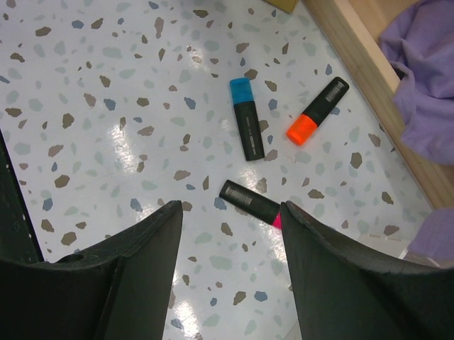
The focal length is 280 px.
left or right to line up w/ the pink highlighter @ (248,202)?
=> right
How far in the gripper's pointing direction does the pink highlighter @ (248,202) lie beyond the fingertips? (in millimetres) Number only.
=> 106
